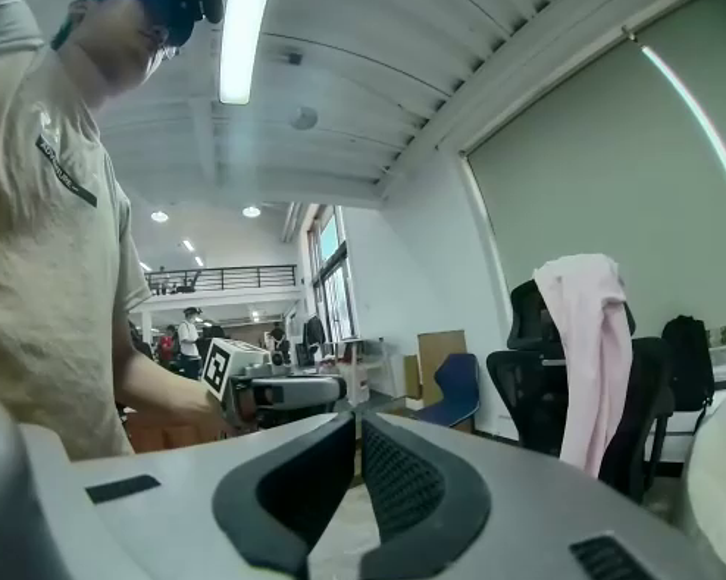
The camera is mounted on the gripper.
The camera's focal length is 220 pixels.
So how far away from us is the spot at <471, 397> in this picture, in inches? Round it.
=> 59
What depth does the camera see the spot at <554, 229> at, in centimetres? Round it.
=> 124
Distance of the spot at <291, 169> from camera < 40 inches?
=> nope
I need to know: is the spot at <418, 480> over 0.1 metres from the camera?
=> nope
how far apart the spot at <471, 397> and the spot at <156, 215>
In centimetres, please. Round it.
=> 744
